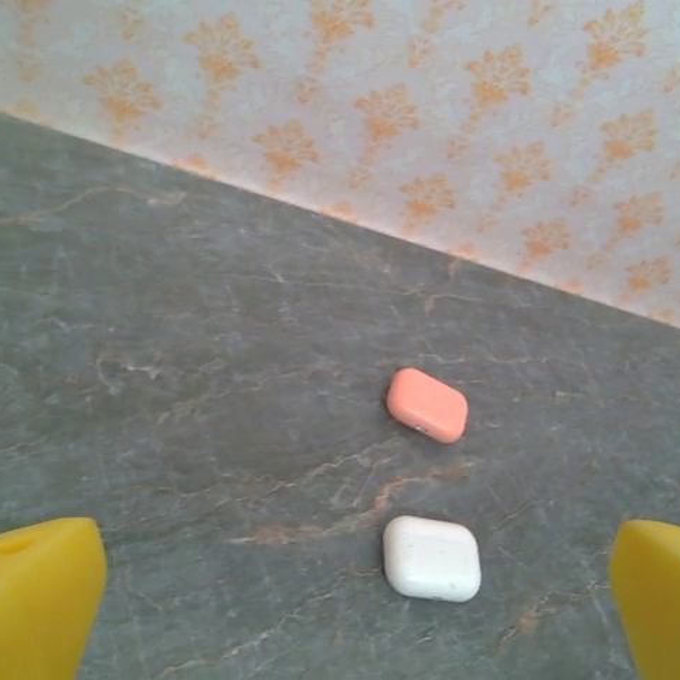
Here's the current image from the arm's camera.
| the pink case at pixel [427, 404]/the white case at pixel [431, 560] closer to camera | white case |
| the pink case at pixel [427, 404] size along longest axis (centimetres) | 6.0 |
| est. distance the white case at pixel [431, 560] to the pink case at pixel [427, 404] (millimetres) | 110 |
